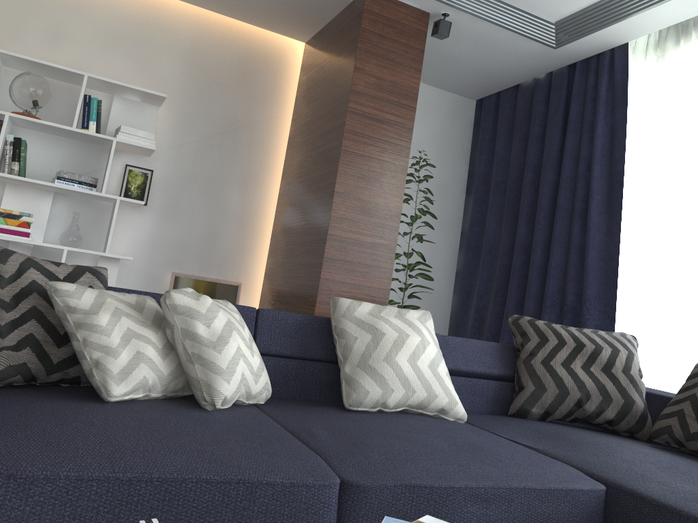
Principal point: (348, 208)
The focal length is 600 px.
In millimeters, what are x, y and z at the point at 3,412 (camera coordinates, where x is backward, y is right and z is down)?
(-1366, -785, 465)

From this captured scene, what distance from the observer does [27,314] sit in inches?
66.5

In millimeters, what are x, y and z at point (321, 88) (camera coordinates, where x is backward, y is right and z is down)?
(-4016, -184, -794)

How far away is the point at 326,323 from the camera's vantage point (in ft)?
7.68

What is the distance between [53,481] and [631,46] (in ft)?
13.0

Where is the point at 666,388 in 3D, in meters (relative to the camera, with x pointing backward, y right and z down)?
(-3.21, 1.69, 0.96)

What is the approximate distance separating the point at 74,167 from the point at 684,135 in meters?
3.75

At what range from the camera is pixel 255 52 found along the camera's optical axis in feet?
14.9

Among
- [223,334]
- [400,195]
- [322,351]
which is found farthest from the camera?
[400,195]

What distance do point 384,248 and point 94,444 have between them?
244cm

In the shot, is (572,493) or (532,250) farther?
(532,250)

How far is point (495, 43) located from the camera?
4.11 m

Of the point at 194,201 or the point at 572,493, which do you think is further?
the point at 194,201

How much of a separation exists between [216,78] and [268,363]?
2754 mm

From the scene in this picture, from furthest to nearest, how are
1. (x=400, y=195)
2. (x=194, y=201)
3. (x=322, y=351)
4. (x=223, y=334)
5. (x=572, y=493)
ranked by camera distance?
1. (x=194, y=201)
2. (x=400, y=195)
3. (x=322, y=351)
4. (x=223, y=334)
5. (x=572, y=493)

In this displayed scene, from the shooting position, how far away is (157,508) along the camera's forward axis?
45.7 inches

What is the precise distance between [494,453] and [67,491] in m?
1.16

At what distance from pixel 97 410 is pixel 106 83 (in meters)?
2.83

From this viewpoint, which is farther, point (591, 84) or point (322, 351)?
point (591, 84)

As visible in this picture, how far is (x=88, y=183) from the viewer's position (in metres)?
3.76

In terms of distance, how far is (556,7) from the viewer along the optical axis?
3528mm

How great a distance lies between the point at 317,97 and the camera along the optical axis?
159 inches

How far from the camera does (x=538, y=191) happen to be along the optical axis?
4.37 m
